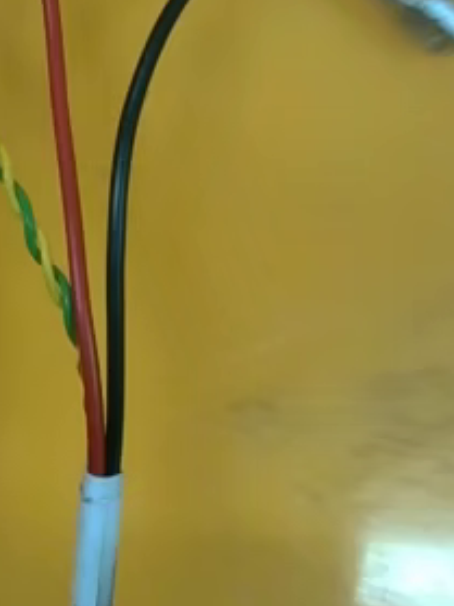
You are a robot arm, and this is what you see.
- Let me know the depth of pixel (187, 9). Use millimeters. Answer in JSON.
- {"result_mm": 102}
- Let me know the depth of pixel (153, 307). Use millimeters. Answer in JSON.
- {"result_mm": 117}
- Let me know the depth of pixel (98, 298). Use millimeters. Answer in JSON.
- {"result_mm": 116}
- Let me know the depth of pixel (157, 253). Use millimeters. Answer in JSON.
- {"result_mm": 114}
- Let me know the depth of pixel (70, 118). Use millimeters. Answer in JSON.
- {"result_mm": 105}
